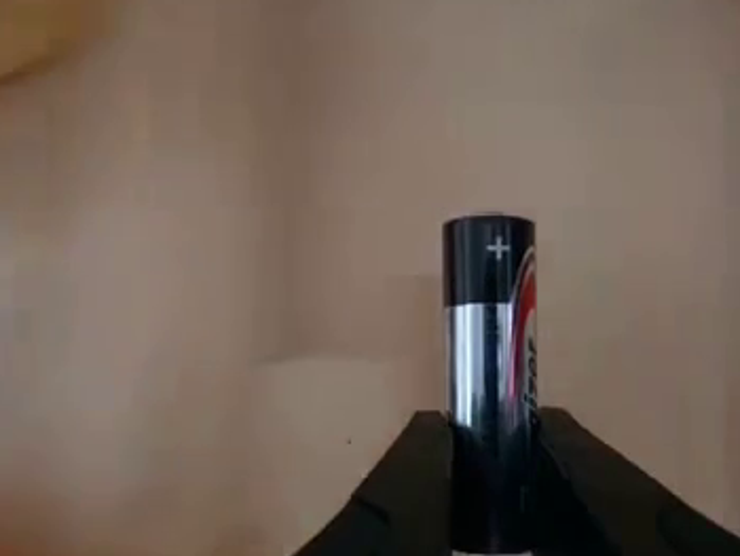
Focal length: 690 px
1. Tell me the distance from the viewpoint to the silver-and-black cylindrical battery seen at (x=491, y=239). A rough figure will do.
roughly 4 inches
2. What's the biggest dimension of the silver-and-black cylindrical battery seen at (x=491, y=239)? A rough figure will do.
roughly 2 inches
